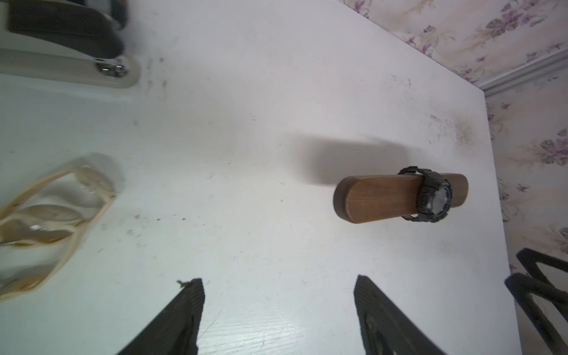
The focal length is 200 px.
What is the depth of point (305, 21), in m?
0.337
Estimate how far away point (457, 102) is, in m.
0.518
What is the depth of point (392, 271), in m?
0.336
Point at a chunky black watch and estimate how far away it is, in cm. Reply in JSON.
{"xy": [435, 191], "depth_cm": 24.8}
